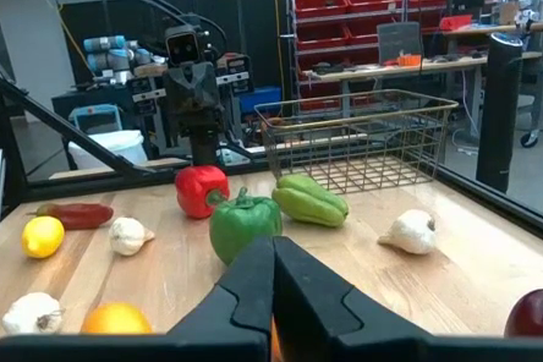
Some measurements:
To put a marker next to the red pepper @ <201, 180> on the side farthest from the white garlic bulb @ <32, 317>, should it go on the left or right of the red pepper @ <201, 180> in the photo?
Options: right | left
right
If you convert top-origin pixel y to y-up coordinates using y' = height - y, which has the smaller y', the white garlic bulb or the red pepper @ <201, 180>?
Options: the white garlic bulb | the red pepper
the white garlic bulb
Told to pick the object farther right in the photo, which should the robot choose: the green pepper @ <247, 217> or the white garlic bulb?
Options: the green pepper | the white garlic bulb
the green pepper
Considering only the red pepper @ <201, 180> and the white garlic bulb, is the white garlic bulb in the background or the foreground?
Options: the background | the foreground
the foreground
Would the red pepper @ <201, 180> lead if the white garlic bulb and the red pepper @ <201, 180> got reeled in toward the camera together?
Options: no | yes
no
